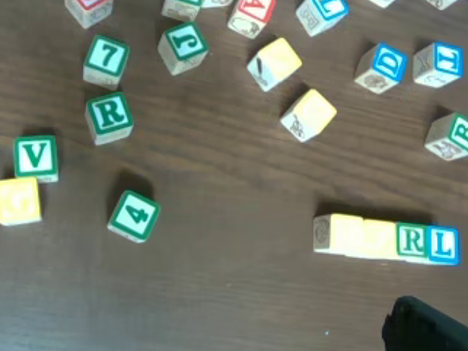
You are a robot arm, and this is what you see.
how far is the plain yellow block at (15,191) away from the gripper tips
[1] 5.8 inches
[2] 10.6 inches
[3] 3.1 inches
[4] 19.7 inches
[2]
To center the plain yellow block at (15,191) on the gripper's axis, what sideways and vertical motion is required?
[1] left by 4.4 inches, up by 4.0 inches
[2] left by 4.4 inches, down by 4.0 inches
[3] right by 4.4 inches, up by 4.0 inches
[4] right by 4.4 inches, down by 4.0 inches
[2]
